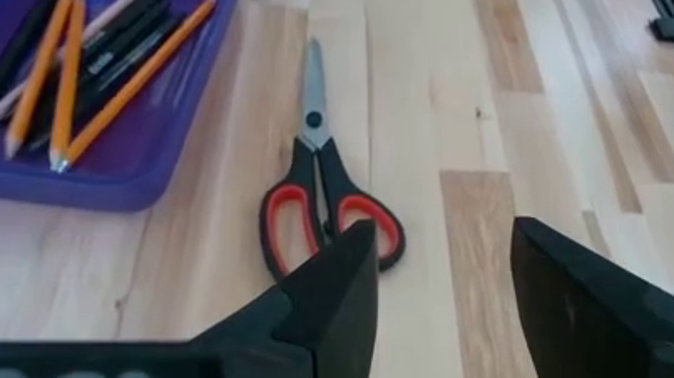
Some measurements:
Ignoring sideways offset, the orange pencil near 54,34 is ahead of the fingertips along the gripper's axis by 24.3 centimeters.
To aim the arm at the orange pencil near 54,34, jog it 22.8 centimeters left and 0.8 centimeters up.
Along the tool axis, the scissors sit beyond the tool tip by 18.0 centimeters.
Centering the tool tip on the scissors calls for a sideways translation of 4.0 centimeters left.
